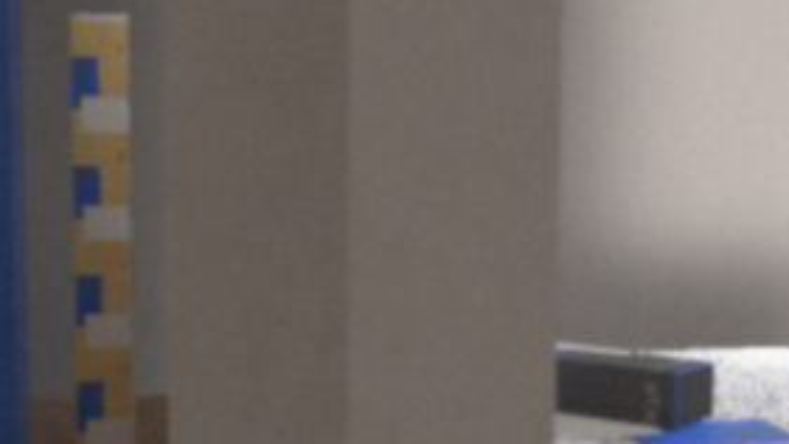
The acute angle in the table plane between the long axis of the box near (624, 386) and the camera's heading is 53 deg.
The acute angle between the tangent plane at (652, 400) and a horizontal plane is 90 deg.
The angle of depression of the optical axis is 4 deg.
